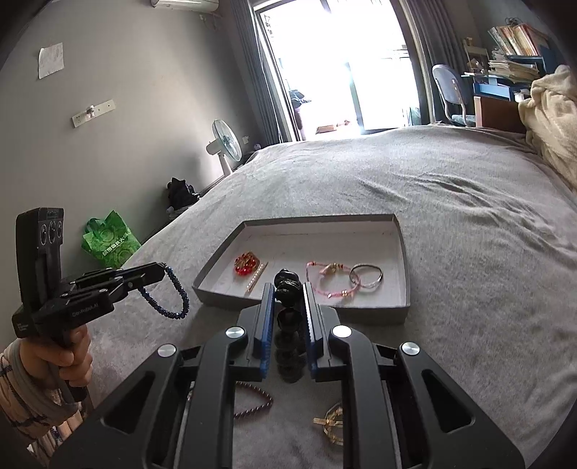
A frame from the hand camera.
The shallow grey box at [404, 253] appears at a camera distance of 0.3 m.
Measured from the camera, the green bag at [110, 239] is 1.1 m away.
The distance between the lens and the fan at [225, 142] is 1.7 m.
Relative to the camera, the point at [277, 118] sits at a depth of 2.4 m.
